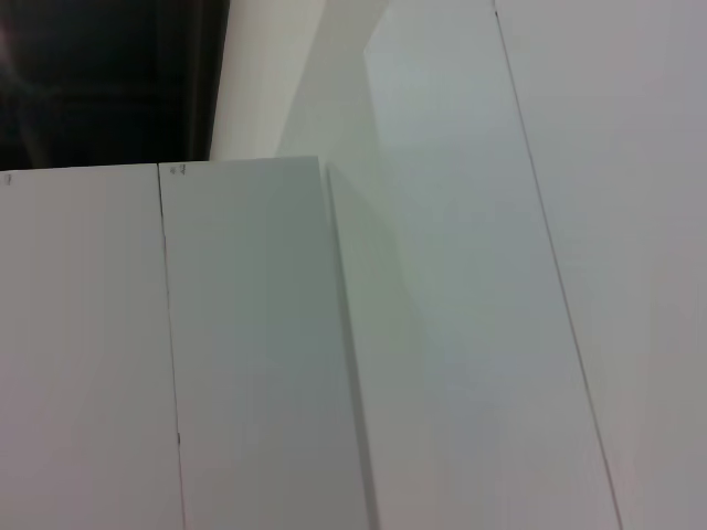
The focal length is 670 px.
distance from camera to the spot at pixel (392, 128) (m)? Estimated at 1.018 m.
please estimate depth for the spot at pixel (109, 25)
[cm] Around 381.1 cm.
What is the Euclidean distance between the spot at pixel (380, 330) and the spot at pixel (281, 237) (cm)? ~39.0 cm
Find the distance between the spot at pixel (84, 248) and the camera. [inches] Roughly 53.3 in from the viewpoint.
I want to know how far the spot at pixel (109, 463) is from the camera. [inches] Its depth is about 47.6 in.
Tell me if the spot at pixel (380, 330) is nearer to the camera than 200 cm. yes
